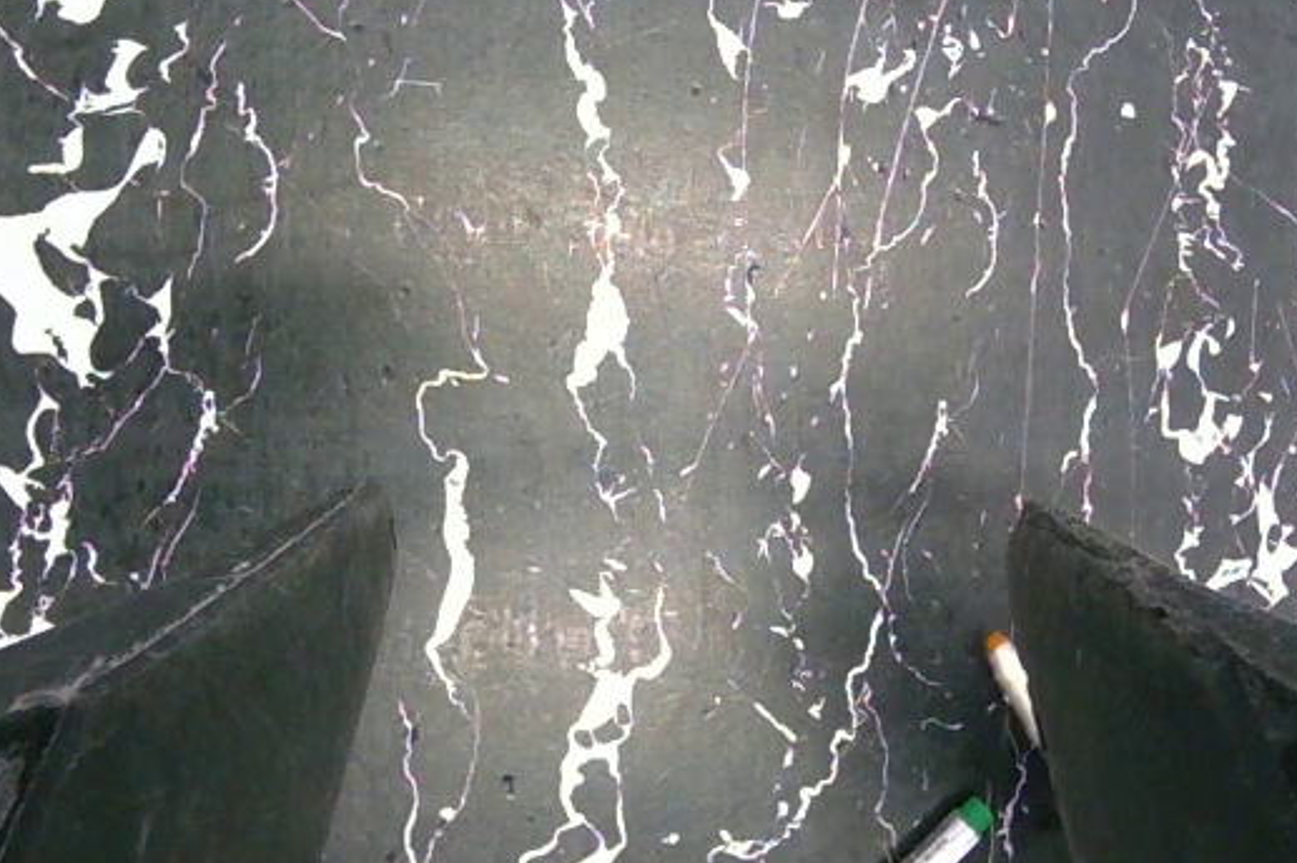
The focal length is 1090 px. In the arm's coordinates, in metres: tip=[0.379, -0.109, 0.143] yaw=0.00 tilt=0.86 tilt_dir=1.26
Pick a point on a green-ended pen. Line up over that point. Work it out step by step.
Green-ended pen: pixel (967, 826)
Going straight down, the gripper lands at: (533, 423)
Gap right in the image ~ 0.120 m
Gap up in the image ~ -0.119 m
Image right, in the arm's axes = (cos(yaw), sin(yaw)) = (cos(0.00), sin(0.00)) = (1.000, 0.000)
Image up, in the arm's axes = (-sin(yaw), cos(yaw)) = (0.000, 1.000)
Move = gap right * image right + gap up * image up = 0.120 * (1.000, 0.000) + (-0.119) * (0.000, 1.000) = (0.120, -0.119) m
Goal = tip + move = (0.379, -0.109) + (0.120, -0.119) = (0.499, -0.228) m
Length of the move = sqrt(0.120**2 + (-0.119)**2) = 0.169 m
Lined up before the move (within 0.02 m)? 0.169 >= 0.02, so no
